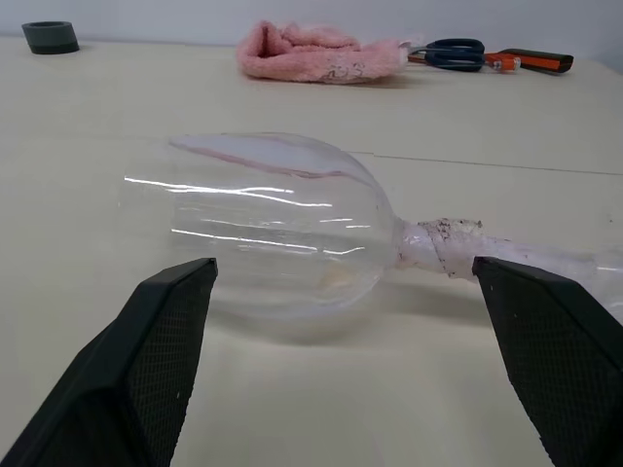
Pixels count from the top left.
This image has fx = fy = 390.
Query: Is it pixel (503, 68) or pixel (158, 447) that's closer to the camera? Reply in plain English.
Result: Comparing pixel (503, 68) with pixel (158, 447), the nearer to the camera is pixel (158, 447).
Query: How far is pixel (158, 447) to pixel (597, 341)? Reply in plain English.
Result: Pixel (158, 447) and pixel (597, 341) are 3.0 inches apart.
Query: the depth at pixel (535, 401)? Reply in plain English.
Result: Looking through the camera, pixel (535, 401) is about 3.0 inches away.
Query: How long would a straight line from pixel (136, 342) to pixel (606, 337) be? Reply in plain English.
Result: The distance from pixel (136, 342) to pixel (606, 337) is 3.0 inches.
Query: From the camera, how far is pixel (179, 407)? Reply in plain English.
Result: Relative to the camera, pixel (179, 407) sits at a depth of 3.0 inches.
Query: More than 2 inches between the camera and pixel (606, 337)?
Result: yes
